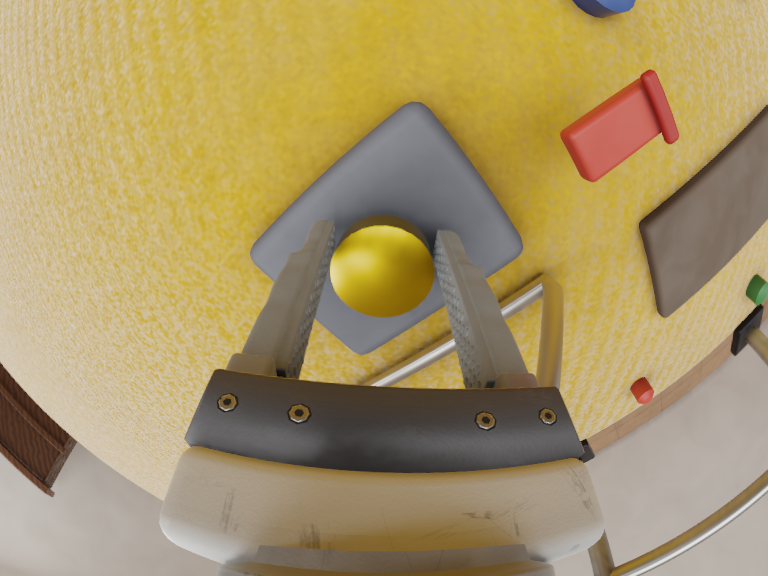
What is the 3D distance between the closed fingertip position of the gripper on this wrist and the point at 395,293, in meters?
0.030

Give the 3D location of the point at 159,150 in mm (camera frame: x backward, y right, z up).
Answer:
(-176, -165, 101)

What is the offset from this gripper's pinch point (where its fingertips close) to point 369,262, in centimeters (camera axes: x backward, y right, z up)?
(0.6, -0.8, -1.3)

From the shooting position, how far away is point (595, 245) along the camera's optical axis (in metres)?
0.205

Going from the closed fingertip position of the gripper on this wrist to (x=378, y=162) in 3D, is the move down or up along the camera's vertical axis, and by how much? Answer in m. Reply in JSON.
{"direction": "up", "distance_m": 0.042}

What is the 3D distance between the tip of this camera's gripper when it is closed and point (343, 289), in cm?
3.6

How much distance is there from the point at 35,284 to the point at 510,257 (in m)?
0.574

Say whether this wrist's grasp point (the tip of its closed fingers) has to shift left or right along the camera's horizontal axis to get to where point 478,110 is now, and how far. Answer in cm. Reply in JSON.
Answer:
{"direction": "right", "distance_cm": 5.6}

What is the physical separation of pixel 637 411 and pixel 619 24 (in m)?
2.412

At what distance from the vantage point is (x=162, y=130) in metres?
0.168

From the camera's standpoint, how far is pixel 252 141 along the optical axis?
6.96 inches

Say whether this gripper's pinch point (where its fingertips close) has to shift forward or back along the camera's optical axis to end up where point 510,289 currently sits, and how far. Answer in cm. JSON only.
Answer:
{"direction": "forward", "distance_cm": 6.2}

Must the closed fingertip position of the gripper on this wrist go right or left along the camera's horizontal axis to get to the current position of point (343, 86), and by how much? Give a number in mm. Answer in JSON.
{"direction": "left", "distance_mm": 25}

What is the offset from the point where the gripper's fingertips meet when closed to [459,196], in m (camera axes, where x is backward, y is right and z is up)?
(-0.004, 0.042, 0.026)

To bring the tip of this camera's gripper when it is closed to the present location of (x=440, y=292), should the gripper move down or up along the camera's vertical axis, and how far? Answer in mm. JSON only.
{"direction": "down", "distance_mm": 29}

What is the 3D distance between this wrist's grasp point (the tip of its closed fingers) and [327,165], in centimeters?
6.5

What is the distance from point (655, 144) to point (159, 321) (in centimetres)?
46.5

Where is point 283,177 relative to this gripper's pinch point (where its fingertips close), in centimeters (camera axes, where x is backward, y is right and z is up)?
(-2.4, -6.6, 4.6)

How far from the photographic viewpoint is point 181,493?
37mm

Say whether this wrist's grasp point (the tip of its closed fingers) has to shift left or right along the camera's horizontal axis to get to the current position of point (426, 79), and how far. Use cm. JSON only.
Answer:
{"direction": "right", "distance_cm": 2.4}
